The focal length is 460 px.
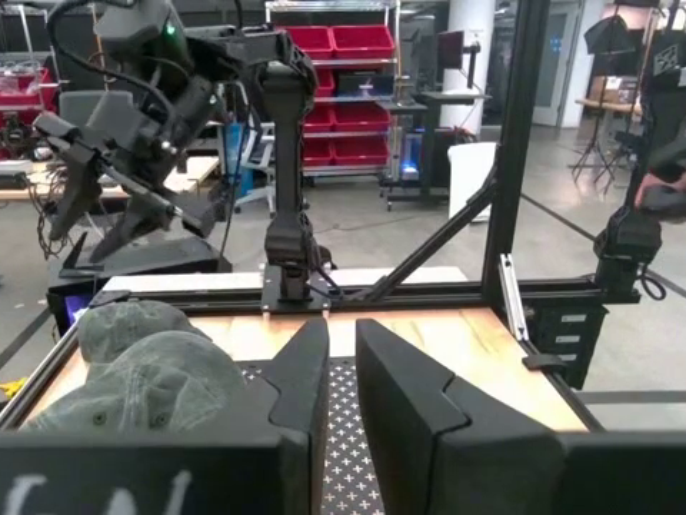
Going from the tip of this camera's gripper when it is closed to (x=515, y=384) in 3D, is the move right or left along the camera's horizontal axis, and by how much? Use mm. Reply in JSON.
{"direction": "right", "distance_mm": 243}

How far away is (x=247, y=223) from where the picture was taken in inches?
144.45

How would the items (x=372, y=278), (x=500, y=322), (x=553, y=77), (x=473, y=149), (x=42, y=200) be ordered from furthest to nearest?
(x=553, y=77)
(x=473, y=149)
(x=42, y=200)
(x=372, y=278)
(x=500, y=322)

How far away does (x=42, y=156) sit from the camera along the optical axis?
242.9cm

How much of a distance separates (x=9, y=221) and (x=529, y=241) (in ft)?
14.017

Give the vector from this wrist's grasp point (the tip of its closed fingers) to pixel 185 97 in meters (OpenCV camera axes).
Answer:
(-0.156, -0.177, 0.335)

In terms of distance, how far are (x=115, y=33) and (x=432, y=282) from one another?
710 mm

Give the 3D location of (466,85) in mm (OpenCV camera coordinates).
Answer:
(964, -1357, 3748)

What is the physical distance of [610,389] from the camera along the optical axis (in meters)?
2.048

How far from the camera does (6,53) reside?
3.614 m

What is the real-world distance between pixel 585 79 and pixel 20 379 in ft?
19.218

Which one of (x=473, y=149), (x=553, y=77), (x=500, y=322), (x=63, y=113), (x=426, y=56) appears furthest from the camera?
(x=553, y=77)

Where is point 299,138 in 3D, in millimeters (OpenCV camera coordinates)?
(-70, -187, 724)

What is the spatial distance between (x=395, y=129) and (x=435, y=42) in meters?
0.732

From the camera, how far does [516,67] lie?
72.2cm

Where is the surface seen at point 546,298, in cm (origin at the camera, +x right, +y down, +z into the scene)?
(37.2, 7.5, 88.3)

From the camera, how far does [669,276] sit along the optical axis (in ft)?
10.170

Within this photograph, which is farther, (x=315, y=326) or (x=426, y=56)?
(x=426, y=56)

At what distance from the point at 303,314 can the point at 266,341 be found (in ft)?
0.327

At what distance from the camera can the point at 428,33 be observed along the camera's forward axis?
3.843m

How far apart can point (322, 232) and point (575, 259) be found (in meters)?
1.724

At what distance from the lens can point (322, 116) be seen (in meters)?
4.133

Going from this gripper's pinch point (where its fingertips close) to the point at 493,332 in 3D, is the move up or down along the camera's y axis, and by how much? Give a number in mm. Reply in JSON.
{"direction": "down", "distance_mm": 107}

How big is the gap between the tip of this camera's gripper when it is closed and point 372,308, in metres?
0.750

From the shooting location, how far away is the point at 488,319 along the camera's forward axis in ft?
2.771

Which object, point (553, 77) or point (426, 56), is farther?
point (553, 77)

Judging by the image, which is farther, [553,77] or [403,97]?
[553,77]
